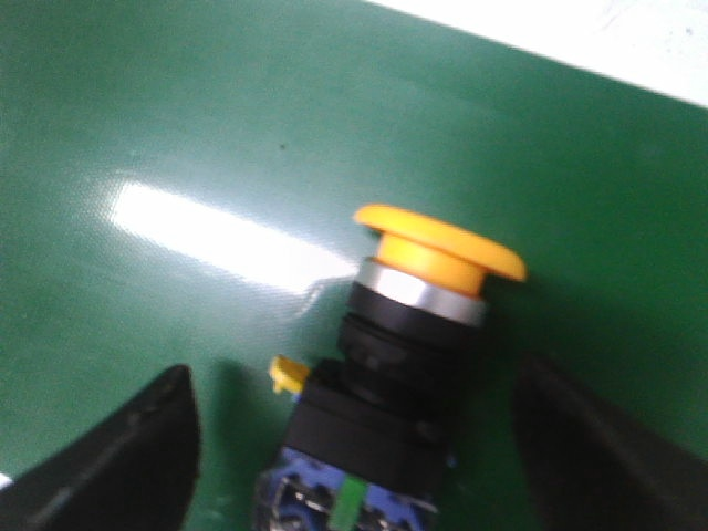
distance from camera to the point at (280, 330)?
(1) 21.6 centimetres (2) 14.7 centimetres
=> 2
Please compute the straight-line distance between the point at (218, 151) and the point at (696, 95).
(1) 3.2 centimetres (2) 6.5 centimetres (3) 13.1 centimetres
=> 3
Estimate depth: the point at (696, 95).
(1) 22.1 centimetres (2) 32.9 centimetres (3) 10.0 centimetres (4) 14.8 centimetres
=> 4
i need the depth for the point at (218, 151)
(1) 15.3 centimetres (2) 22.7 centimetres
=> 1
